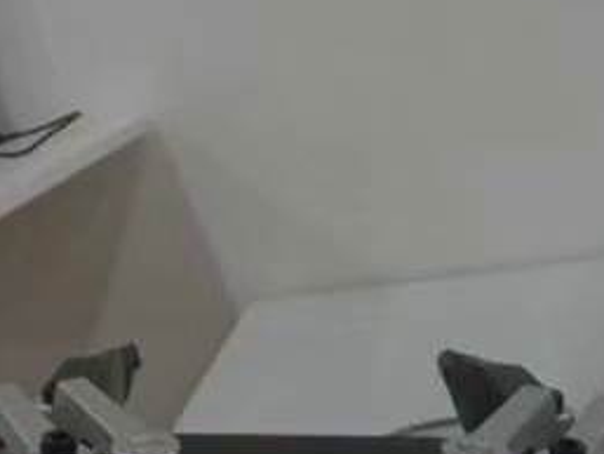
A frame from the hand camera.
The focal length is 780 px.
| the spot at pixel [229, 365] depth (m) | 0.68 |
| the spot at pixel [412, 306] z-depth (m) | 0.70 |
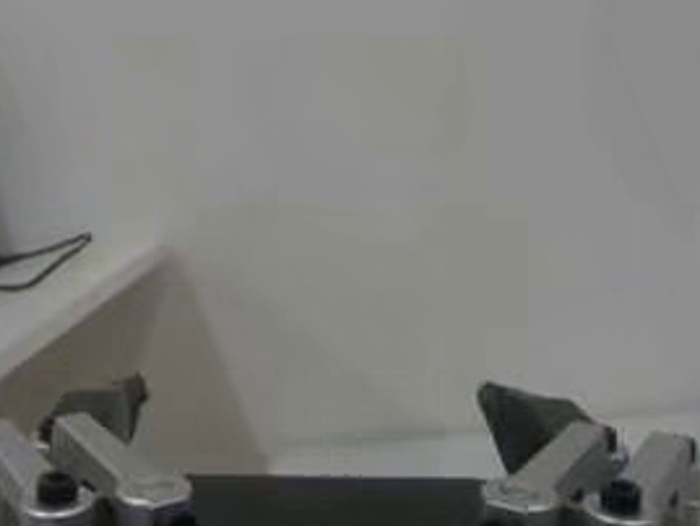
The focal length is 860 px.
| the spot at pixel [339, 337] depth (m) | 0.76 |
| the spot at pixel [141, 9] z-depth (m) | 0.72 |
